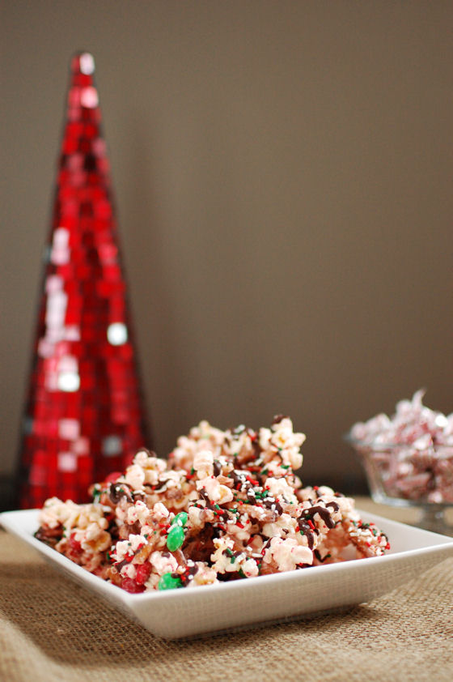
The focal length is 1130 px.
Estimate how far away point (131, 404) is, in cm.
85.7
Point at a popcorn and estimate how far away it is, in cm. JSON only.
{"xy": [211, 513], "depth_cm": 57.9}
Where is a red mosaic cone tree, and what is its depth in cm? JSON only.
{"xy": [80, 325], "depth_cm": 84.3}
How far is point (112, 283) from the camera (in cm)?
85.8
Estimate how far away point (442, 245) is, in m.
1.015
